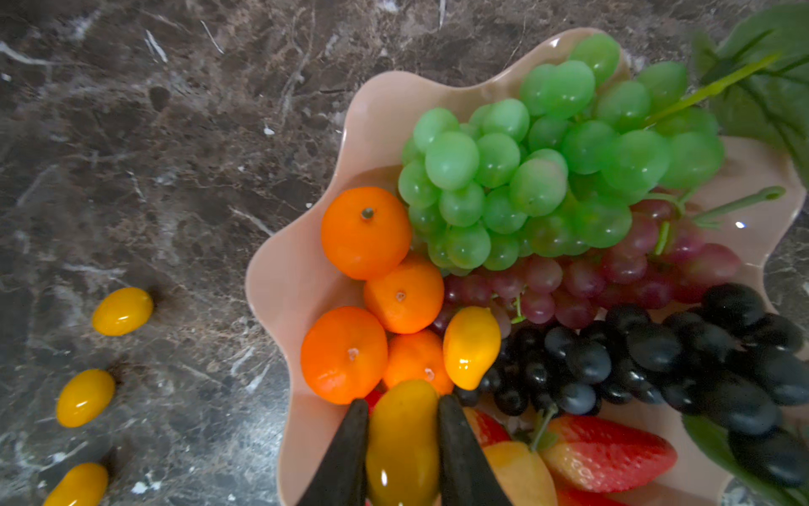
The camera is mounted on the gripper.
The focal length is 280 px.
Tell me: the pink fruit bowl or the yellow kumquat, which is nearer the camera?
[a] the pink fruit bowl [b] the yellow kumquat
b
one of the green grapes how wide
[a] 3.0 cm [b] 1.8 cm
b
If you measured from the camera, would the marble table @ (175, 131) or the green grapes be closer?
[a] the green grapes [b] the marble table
a
